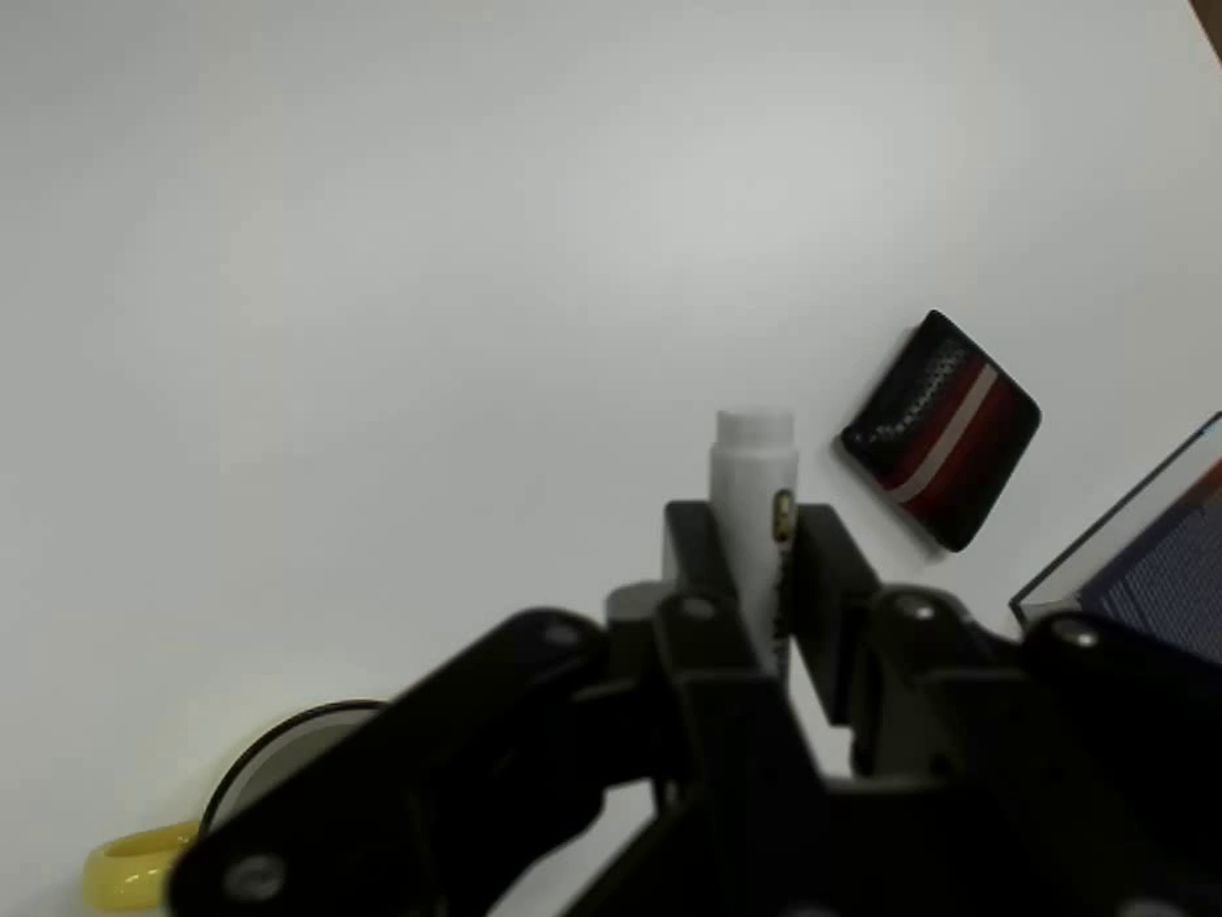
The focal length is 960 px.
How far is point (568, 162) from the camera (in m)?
0.476
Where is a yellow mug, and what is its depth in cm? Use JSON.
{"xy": [124, 871], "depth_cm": 29.1}
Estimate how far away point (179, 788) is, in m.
0.361
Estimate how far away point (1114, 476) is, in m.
0.590
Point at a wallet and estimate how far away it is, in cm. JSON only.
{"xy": [937, 437], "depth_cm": 50.7}
